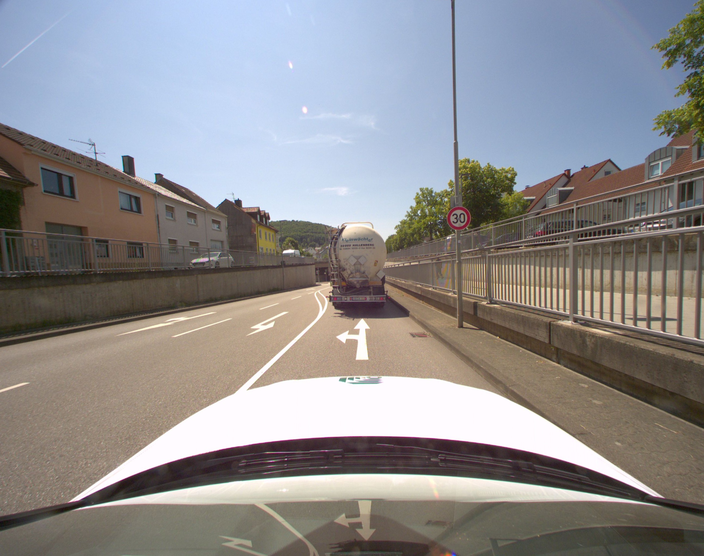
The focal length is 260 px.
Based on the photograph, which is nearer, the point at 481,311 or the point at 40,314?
the point at 481,311

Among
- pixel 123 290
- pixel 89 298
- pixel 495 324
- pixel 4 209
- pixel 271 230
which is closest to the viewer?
pixel 495 324

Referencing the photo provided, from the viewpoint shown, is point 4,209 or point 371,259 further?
point 4,209

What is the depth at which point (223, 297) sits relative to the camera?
18408 mm

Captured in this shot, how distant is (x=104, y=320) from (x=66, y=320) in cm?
96

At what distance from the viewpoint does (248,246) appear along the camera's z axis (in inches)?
1791

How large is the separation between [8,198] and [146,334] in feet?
41.7

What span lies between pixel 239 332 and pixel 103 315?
6.76 m

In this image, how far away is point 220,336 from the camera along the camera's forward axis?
22.9 feet

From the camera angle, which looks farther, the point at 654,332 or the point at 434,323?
the point at 434,323

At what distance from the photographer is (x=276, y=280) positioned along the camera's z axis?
3002 cm

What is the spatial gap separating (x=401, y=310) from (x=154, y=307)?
1148 centimetres

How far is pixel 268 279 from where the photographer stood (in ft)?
90.0

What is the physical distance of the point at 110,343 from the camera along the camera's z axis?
6567 mm

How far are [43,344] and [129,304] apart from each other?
4.98 metres

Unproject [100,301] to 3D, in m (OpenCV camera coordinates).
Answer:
(-9.56, 0.93, 9.80)

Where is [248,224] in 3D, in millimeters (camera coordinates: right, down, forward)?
(-18681, -8834, 45212)

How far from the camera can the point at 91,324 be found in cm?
859

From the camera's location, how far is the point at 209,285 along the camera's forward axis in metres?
16.9

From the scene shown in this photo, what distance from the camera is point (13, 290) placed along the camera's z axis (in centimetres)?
736

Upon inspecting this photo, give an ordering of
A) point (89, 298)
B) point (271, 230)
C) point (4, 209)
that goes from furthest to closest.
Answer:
point (271, 230) → point (4, 209) → point (89, 298)

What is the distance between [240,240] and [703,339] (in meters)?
49.1

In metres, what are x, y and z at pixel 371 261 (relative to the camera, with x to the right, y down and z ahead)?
(0.60, -0.60, 10.75)
